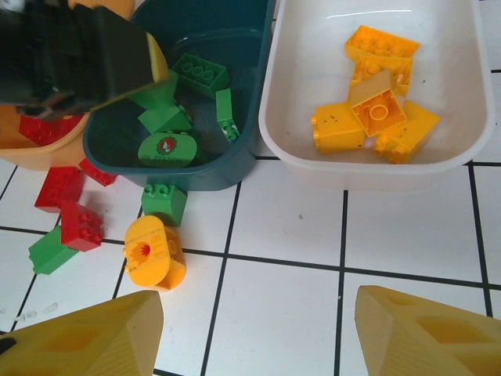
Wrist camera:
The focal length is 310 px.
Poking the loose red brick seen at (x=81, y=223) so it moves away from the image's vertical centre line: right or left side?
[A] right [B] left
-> [A] right
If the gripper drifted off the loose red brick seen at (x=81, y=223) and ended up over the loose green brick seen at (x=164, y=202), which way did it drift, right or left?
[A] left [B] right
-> [B] right
